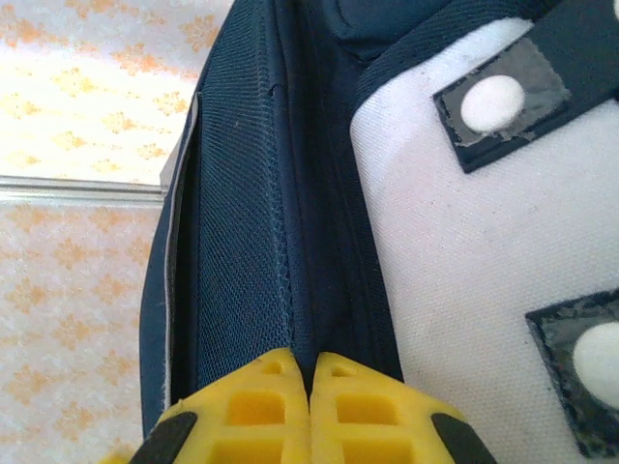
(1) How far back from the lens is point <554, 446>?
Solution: ~9 centimeters
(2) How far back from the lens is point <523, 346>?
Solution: ~9 centimeters
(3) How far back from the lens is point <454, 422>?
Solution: ~6 centimeters
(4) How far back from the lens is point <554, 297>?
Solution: ~9 centimeters
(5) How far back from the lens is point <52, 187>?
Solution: ~69 centimeters
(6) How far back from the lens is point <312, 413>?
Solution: ~6 centimeters
